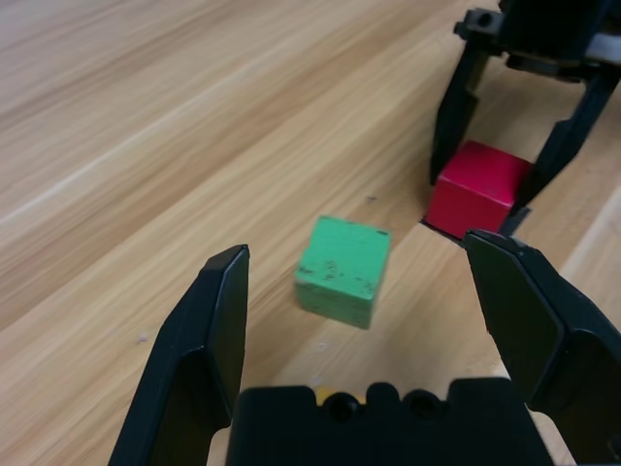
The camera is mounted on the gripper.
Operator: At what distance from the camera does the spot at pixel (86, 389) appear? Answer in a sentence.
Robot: The distance between the lens and the spot at pixel (86, 389) is 18.8 centimetres.
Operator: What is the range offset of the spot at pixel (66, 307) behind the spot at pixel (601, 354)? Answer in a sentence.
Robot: Relative to the camera, the spot at pixel (66, 307) is deeper than the spot at pixel (601, 354) by 14.6 centimetres.
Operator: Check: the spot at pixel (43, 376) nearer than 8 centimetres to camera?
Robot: no
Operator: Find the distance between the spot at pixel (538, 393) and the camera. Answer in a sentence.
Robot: From the lens, the spot at pixel (538, 393) is about 8.0 centimetres away.
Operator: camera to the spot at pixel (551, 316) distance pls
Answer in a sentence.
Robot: As far as I can tell, the spot at pixel (551, 316) is 7.7 centimetres from the camera.
